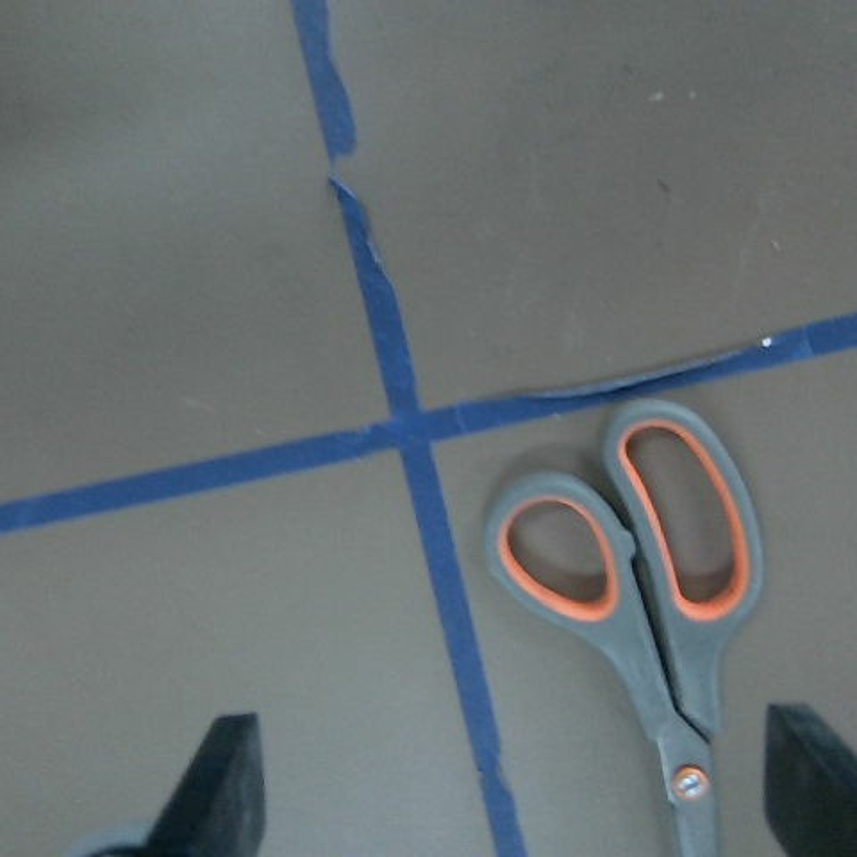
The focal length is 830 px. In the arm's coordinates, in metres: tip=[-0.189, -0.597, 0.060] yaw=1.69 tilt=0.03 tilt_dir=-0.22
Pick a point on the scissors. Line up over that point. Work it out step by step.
Scissors: pixel (663, 638)
Going straight down, the gripper lands at: (491, 577)
Gap right in the picture ≈ 0.050 m
Gap up in the picture ≈ -0.017 m
Picture right, in the arm's axes = (cos(yaw), sin(yaw)) = (cos(1.69), sin(1.69)) = (-0.119, 0.993)
Picture up, in the arm's axes = (-sin(yaw), cos(yaw)) = (-0.993, -0.119)
Move = gap right · picture right + gap up · picture up = 0.050 · (-0.119, 0.993) + (-0.017) · (-0.993, -0.119) = (0.011, 0.052) m
Goal = tip + move = (-0.189, -0.597) + (0.011, 0.052) = (-0.178, -0.545) m
Distance to move = √(0.011² + 0.052²) = 0.053 m
Lined up before the move (within 0.02 m)? 0.053 ≥ 0.02, so no
